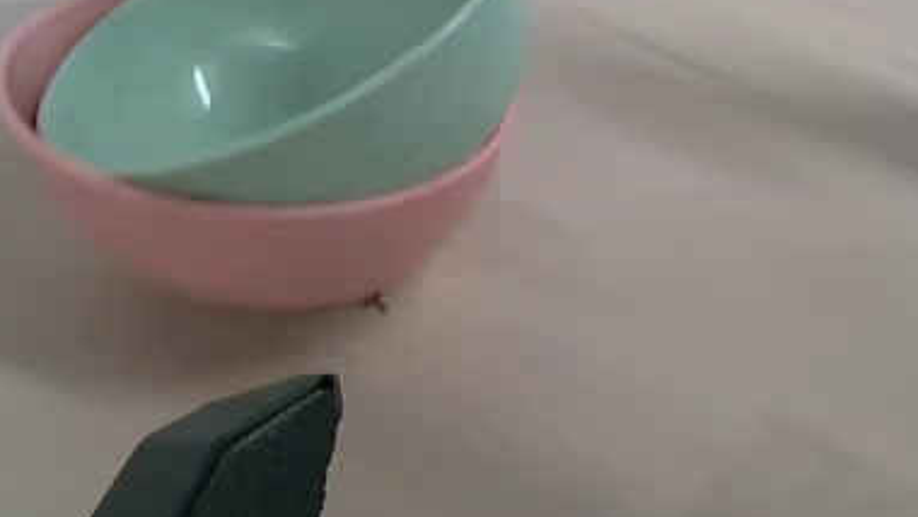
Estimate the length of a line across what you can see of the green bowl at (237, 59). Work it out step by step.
Real size ≈ 12.8 cm
Edge pixels: (48, 87), (522, 19)
Size in the image = √((522 − 48)² + (87 − 19)²) = 479 px
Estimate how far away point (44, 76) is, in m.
0.26
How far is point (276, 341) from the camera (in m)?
0.25
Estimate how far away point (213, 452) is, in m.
0.07
